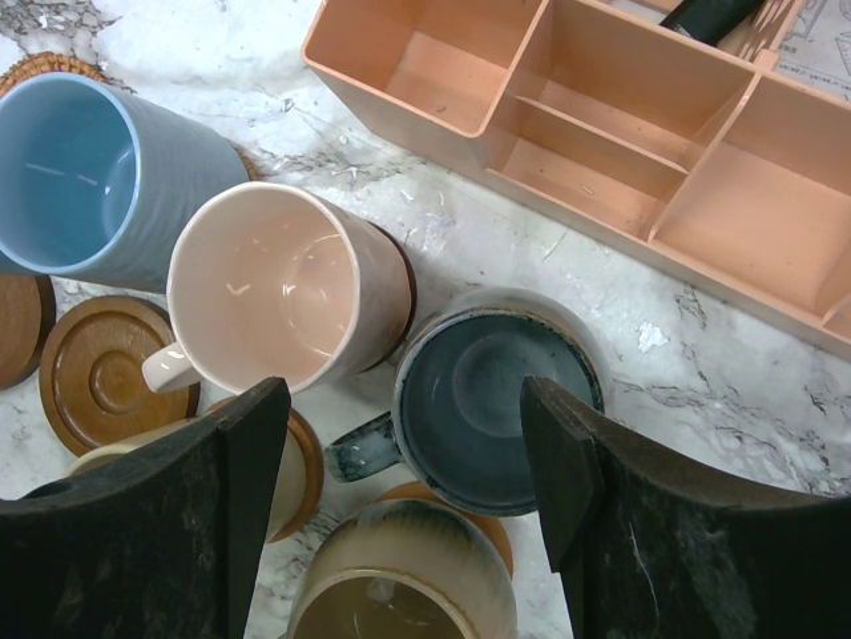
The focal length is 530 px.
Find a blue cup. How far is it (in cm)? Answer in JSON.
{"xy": [108, 173], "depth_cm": 30.7}
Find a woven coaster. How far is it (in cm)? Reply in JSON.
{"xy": [43, 63], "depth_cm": 33.4}
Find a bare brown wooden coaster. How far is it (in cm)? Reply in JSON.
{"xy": [99, 402], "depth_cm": 33.0}
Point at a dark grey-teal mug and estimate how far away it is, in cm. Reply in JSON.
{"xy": [476, 453], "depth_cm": 22.7}
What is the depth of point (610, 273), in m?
0.275
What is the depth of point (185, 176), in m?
0.247
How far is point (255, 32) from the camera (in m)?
0.311
